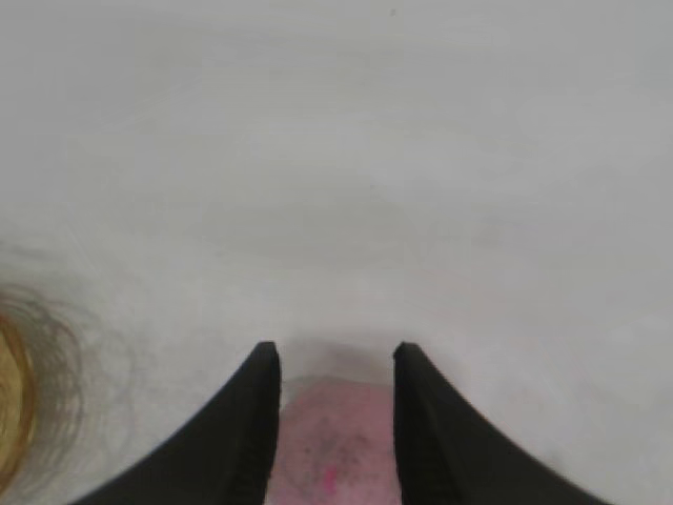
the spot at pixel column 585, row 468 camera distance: 22.5 centimetres
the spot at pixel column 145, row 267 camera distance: 26.4 centimetres
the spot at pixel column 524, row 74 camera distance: 28.3 centimetres
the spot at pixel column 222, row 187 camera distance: 27.4 centimetres
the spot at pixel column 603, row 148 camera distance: 26.6 centimetres
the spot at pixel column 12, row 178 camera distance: 28.5 centimetres
